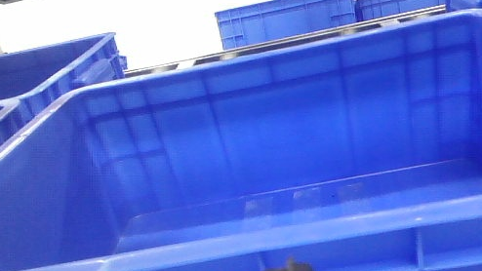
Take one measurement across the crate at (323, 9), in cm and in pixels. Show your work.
True size ≈ 38.0 cm
Edge pixels: (220, 31), (353, 2)
Size in the image = √((353 - 220)² + (31 - 2)²) = 136 px
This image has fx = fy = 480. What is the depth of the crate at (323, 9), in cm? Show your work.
Depth = focal length × true size / size in the image = 480 × 38.0 / 136 = 134.1 cm
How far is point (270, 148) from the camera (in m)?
0.507
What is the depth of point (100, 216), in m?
0.486
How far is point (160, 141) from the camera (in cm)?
50.4
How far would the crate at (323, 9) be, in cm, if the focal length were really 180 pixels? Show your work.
Depth = focal length × true size / size in the image = 180 × 38.0 / 136 = 50.3 cm
